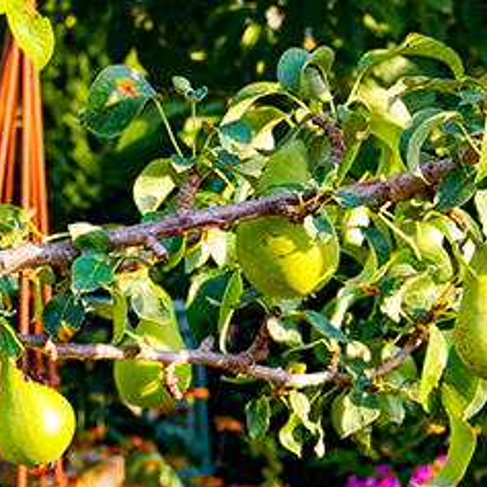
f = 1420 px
Say the depth of the green leaf @ (416, 50). Answer in centimeters. A rough figure will do. Number only.
=> 100
